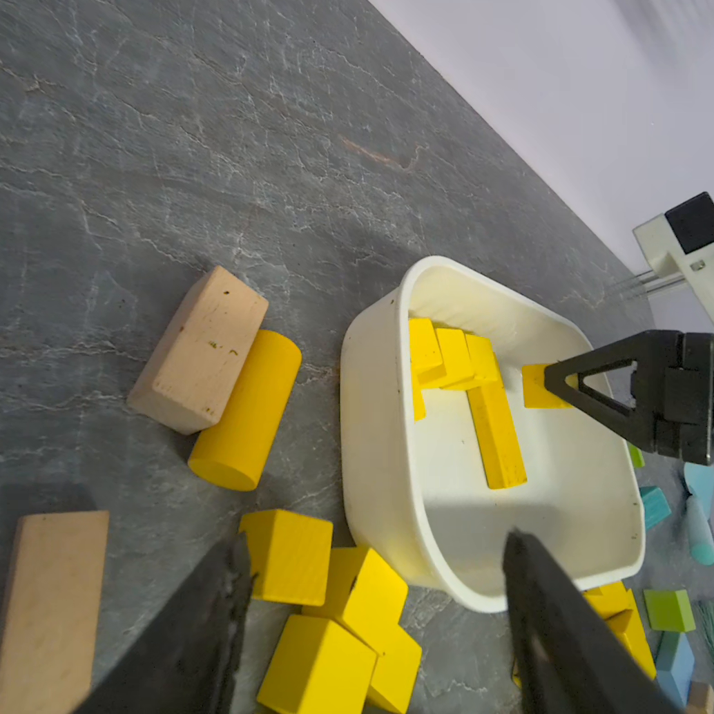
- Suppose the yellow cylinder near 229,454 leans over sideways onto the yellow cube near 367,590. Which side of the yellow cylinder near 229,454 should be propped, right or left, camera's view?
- right
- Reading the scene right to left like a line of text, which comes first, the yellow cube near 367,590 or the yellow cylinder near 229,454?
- the yellow cube
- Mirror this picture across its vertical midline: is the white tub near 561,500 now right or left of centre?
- left
